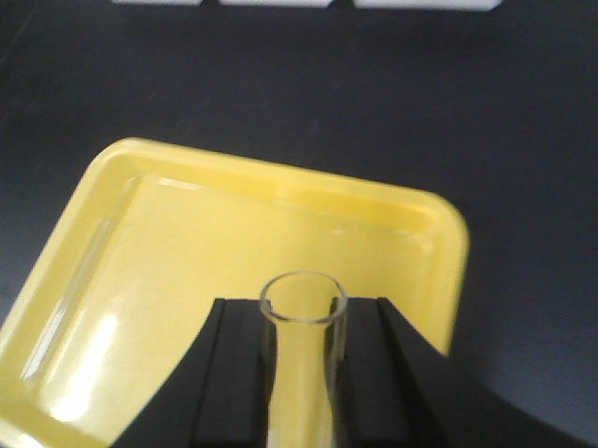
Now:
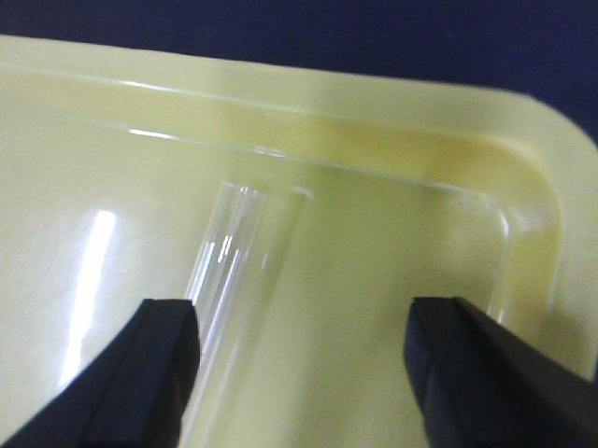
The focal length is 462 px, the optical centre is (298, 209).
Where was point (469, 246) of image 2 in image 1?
[401, 256]
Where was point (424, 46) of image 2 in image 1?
[385, 174]
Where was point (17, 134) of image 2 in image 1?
[172, 200]
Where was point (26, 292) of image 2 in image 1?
[167, 281]
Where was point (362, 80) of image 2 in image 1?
[358, 181]
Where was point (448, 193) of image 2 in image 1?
[393, 233]
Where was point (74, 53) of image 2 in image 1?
[228, 161]
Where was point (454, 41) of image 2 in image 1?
[398, 173]
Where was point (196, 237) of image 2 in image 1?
[270, 253]
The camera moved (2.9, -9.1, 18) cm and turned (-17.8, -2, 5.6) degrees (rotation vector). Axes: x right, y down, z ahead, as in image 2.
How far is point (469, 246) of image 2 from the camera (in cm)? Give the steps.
Match in image 1: (401, 256)
Lens distortion: small
Corrected for the turn = (401, 256) rotated by (17.8, 2, -5.6) degrees = (418, 99)
Disparity in y = 99 - 246 = -147 px
Pixels from centre = 99 - 209 = -110 px
Depth = (focal length * move down - pixels from centre * move ahead) / disparity = (462 * (-9.1) - (-110) * 18) / (-147) = (-4204.2 - (-1980)) / (-147) = -2224.2 / (-147) = 15.1 cm
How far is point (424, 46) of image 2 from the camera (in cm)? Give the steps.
Match in image 1: (385, 174)
Lens distortion: small
Corrected for the turn = (385, 174) rotated by (17.8, 2, -5.6) degrees = (398, 10)
Disparity in y = 10 - 46 = -36 px
Pixels from centre = 10 - 209 = -199 px
Depth = (focal length * move down - pixels from centre * move ahead) / disparity = (462 * (-9.1) - (-199) * 18) / (-36) = (-4204.2 - (-3582)) / (-36) = -622.2 / (-36) = 17.3 cm
